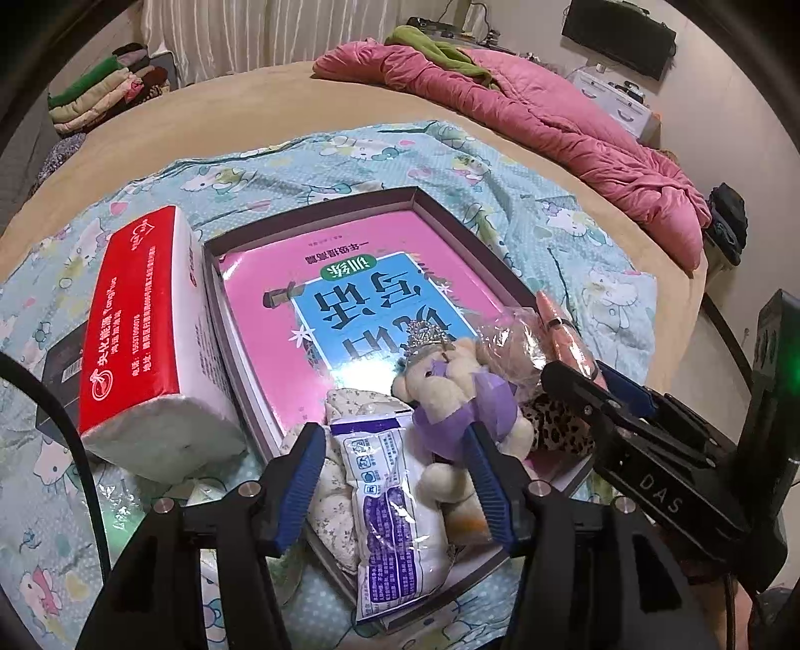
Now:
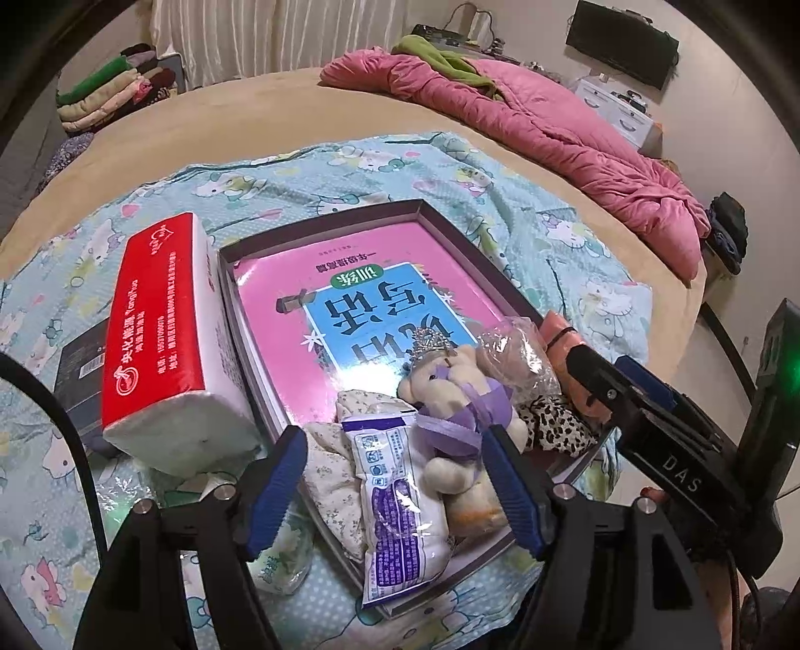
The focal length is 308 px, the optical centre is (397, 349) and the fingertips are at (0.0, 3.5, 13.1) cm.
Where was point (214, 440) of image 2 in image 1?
[196, 445]
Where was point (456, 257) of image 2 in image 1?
[453, 246]
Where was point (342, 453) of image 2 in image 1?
[332, 458]
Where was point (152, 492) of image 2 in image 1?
[137, 500]
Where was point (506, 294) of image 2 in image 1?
[506, 284]
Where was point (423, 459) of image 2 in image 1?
[419, 465]
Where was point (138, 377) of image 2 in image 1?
[113, 381]
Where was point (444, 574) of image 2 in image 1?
[445, 585]
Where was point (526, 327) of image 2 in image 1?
[528, 319]
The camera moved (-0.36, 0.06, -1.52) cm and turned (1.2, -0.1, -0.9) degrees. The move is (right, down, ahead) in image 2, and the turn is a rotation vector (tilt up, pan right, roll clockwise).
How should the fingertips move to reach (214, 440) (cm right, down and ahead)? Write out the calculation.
Match in image 1: (196, 445)
Lens distortion: too large to triangulate
Depth: about 14.9 cm
Right of the camera: about -10.5 cm
Down from the camera: about 5.2 cm
From the fingertips = (right, down, depth) - fingertips = (-10.5, 5.2, 14.9) - (0.0, 3.5, 13.1) = (-10.5, 1.7, 1.8) cm
Between the fingers? no
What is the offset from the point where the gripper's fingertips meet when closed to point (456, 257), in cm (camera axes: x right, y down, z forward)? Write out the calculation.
Match in image 1: (453, 246)
Lens distortion: small
Corrected for the turn = (453, 246) rotated by (-1.2, 0.1, 0.9) degrees = (455, 254)
Disparity in y = 254 - 257 = -3 px, too small to triangulate
Depth: about 30.6 cm
Right of the camera: about 6.2 cm
Down from the camera: about -9.6 cm
From the fingertips = (right, down, depth) - fingertips = (6.2, -9.6, 30.6) - (0.0, 3.5, 13.1) = (6.2, -13.1, 17.5) cm
Between the fingers? no
